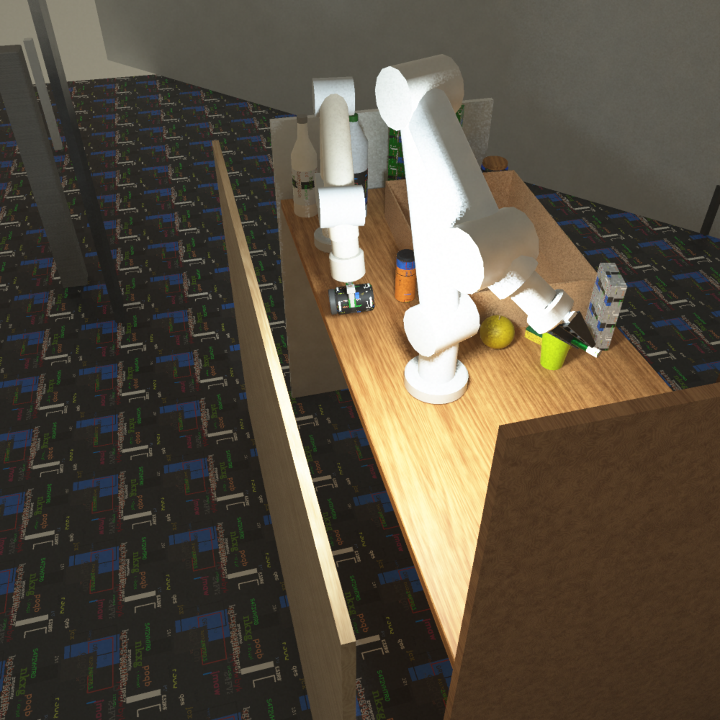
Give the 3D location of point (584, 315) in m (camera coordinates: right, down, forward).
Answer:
(0.562, -0.111, 1.776)

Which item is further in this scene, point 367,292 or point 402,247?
point 402,247

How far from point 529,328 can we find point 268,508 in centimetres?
117.4

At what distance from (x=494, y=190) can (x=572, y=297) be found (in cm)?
59.6

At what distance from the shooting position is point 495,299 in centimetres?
168.7

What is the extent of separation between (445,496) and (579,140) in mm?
3185

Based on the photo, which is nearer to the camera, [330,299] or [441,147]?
[441,147]

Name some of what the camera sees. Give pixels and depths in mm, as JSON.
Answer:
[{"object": "bottle", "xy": [304, 171], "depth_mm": 2073}, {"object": "box", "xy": [605, 304], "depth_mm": 1606}]

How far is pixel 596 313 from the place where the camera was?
5.470 feet

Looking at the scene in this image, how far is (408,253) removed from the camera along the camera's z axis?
5.800 ft

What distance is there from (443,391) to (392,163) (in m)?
0.94

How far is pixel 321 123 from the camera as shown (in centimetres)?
167.4

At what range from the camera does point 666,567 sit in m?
1.01

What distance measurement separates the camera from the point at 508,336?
165.0cm

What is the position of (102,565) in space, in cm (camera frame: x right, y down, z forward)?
(-81.9, 65.4, 225.5)

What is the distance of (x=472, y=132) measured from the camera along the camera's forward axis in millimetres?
2304

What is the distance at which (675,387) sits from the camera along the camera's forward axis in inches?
114.46

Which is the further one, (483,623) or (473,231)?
(473,231)
